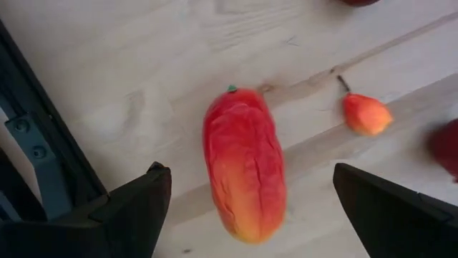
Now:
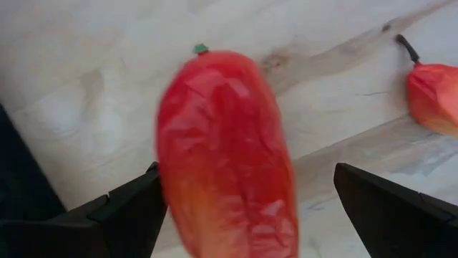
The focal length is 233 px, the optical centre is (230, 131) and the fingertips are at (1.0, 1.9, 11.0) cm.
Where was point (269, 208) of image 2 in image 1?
[271, 178]
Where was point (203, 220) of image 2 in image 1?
[234, 186]
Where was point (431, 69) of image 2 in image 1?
[355, 97]
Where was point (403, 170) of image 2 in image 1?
[343, 157]
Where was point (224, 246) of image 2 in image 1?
[246, 201]
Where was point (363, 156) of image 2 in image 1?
[320, 148]
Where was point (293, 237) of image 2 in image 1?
[284, 195]
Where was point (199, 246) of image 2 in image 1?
[230, 204]
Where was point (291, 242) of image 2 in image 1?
[283, 198]
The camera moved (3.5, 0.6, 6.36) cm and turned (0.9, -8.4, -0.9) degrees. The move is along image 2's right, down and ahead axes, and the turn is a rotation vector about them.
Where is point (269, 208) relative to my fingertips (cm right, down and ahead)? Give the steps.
Same point in image 1: (271, 178)
Lens distortion: small
Corrected for the turn = (271, 178) rotated by (-0.9, 8.4, 0.9) degrees = (307, 185)
Shift in x = 307 - 269 = 38 px
Pixels from centre = 307 - 230 = 77 px
Depth = (focal length * move right - pixels from centre * move ahead) / shift = (233 * 3.5 - 77 * 6.36) / 38 = (815.5 - 489.72) / 38 = 325.78 / 38 = 8.6 cm
Right of the camera = (x - centre x) * depth / focal length = (269 - 230) * 8.6 / 233 = 1.4 cm
Down from the camera = (y - centre y) * depth / focal length = (208 - 131) * 8.6 / 233 = 2.8 cm
Offset = (right, down, depth) - fingertips = (1.4, 2.8, 8.6) - (1.0, 1.9, 11.0) = (0.4, 0.9, -2.4) cm
Between the fingers? maybe
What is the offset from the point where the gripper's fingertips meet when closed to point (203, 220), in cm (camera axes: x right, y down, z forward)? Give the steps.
Same point in image 1: (234, 186)
Lens distortion: small
Corrected for the turn = (234, 186) rotated by (-0.9, 8.4, 0.9) degrees = (268, 191)
Shift in x = 268 - 203 = 65 px
Pixels from centre = 268 - 230 = 38 px
Depth = (focal length * move right - pixels from centre * move ahead) / shift = (233 * 3.5 - 38 * 6.36) / 65 = (815.5 - 241.68) / 65 = 573.82 / 65 = 8.8 cm
Right of the camera = (x - centre x) * depth / focal length = (203 - 230) * 8.8 / 233 = -1.0 cm
Down from the camera = (y - centre y) * depth / focal length = (220 - 131) * 8.8 / 233 = 3.4 cm
Offset = (right, down, depth) - fingertips = (-1.0, 3.4, 8.8) - (1.0, 1.9, 11.0) = (-2.0, 1.5, -2.2) cm
Between the fingers? maybe
